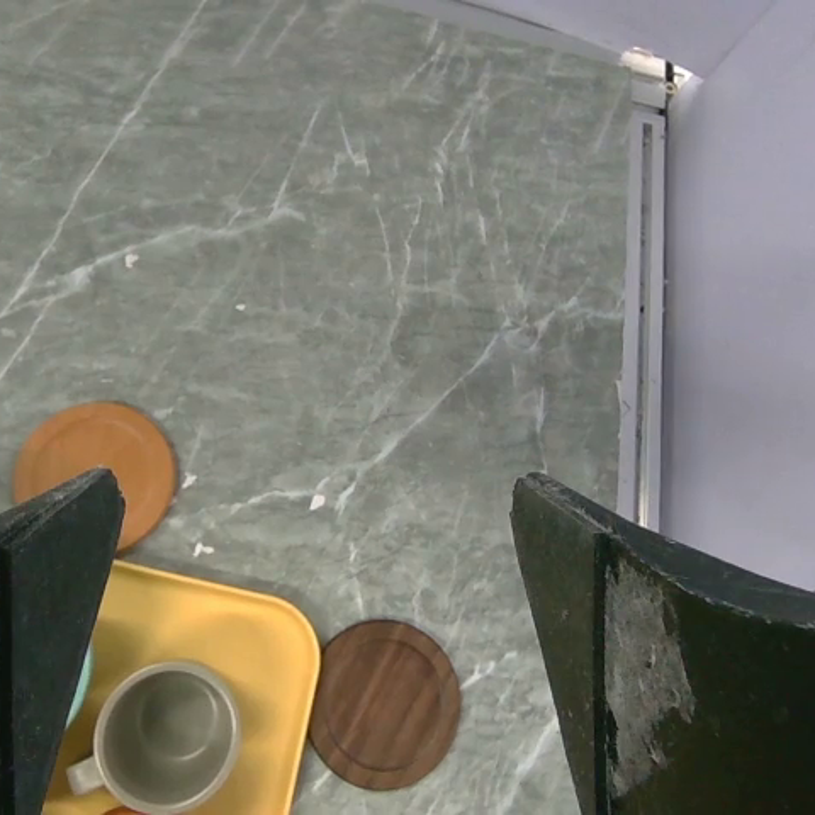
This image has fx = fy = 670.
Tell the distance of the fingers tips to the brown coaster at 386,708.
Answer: around 10.9 in
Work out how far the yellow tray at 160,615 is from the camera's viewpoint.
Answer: around 14.7 in
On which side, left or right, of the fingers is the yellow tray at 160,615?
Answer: left
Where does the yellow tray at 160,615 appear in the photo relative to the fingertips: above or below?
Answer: below
